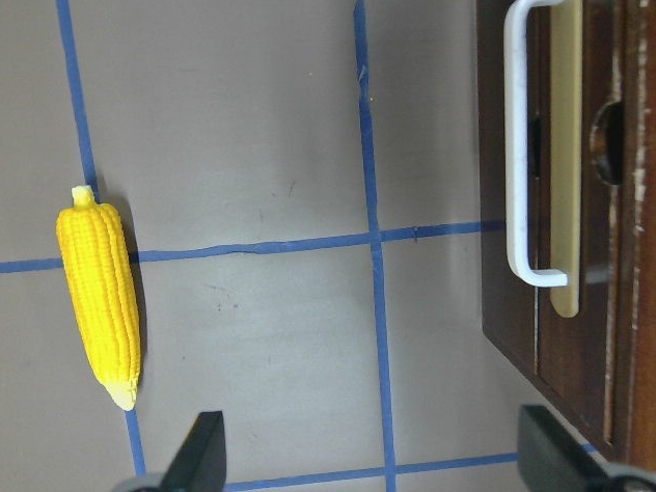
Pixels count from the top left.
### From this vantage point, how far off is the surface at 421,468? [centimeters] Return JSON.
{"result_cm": 48.7}

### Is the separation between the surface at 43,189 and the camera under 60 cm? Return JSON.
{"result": true}

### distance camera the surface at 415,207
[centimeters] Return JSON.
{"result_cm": 43.7}

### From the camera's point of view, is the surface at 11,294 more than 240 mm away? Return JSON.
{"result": true}

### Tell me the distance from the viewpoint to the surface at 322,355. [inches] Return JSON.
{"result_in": 18.1}

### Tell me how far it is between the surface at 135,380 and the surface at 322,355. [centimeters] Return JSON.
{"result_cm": 16.9}

